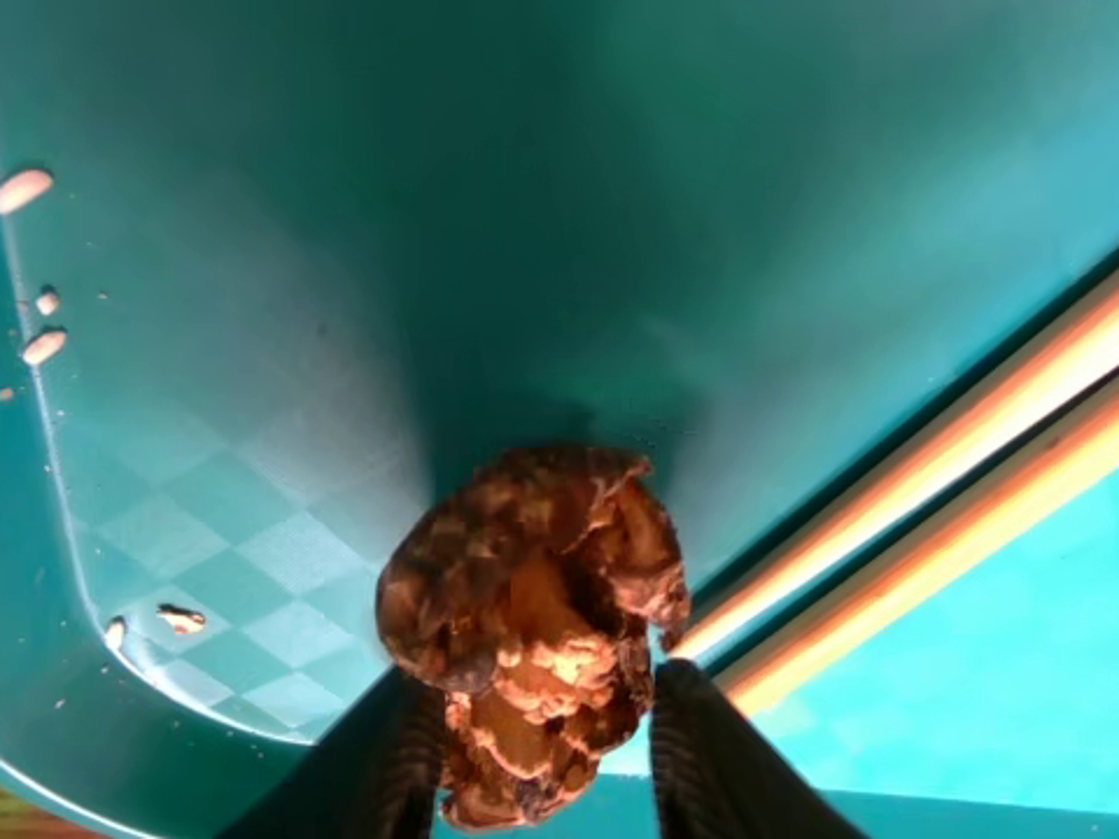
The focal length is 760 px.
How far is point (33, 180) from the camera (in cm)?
6.9
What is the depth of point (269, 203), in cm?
7.1
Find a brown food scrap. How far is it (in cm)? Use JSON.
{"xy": [530, 581], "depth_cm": 7.9}
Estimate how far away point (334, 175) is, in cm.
6.9
